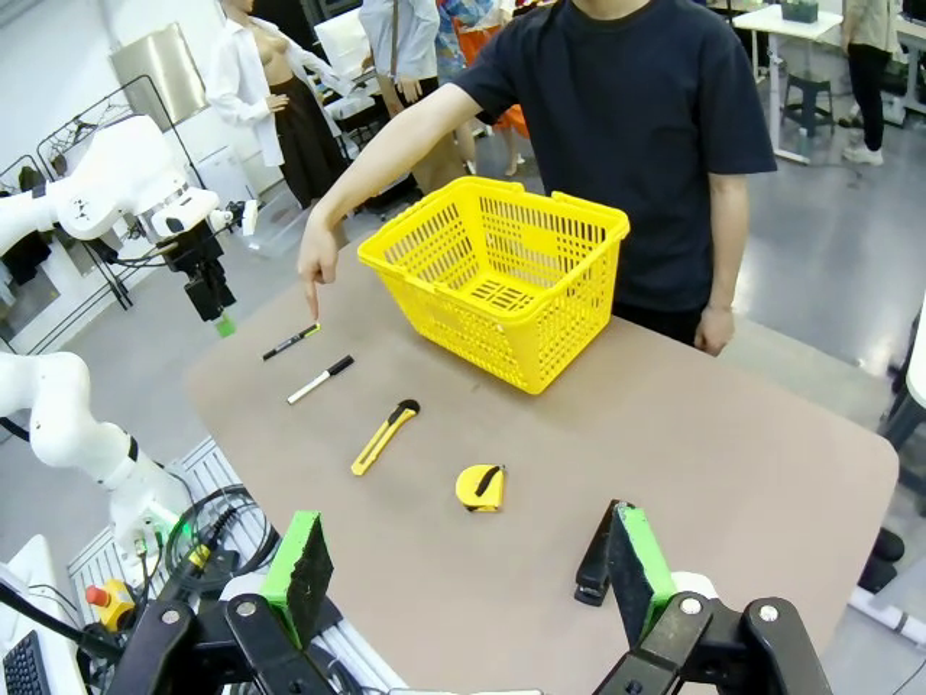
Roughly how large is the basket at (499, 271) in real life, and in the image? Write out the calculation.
Real span ≈ 37.2 cm
Opposite edges: (406, 211), (608, 320)
Span in the image = √((608 − 406)² + (320 − 211)²) = 230 px
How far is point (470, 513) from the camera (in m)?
0.643
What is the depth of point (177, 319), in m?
3.093
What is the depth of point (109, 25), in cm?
270.6
